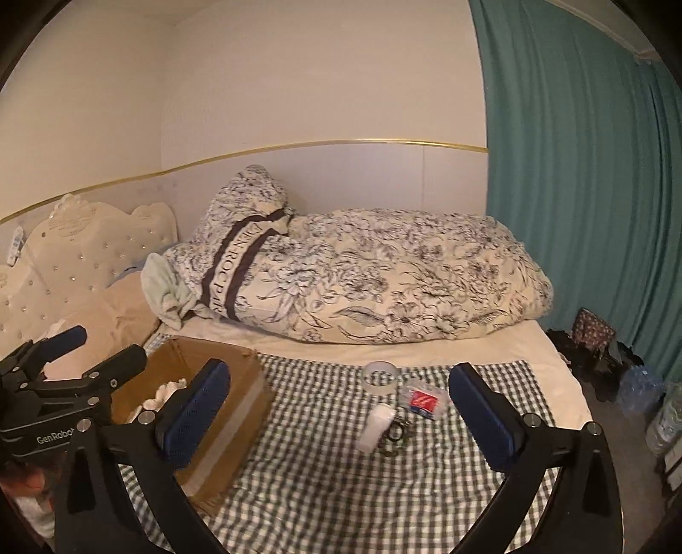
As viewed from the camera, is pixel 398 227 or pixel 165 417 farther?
pixel 398 227

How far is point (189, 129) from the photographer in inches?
51.60

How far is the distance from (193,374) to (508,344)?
31.88 inches

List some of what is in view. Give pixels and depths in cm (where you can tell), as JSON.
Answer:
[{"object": "tape roll", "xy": [381, 375], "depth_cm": 57.4}, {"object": "teal curtain", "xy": [575, 170]}, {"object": "box", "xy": [238, 383], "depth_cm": 36.5}, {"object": "white bottle", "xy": [374, 427], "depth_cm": 41.6}, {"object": "floor", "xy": [616, 440]}]

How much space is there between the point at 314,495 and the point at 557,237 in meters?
1.647

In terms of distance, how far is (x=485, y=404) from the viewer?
76 mm

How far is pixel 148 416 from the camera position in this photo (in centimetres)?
6.1

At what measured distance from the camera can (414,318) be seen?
646 mm

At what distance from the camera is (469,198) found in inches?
45.61

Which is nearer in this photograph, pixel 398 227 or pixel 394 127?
pixel 398 227

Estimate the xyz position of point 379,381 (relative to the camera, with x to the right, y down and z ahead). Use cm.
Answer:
(8.6, 21.2, 55.7)

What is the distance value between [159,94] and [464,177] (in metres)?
2.185

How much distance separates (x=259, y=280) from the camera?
684mm

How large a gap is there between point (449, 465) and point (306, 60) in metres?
1.702

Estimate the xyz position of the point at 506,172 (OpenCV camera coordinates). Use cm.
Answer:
(85.5, -58.6, 107.1)

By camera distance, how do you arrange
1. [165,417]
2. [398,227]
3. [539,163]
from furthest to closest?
1. [539,163]
2. [398,227]
3. [165,417]

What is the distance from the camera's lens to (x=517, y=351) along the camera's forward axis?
1.887ft

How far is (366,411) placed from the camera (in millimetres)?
479
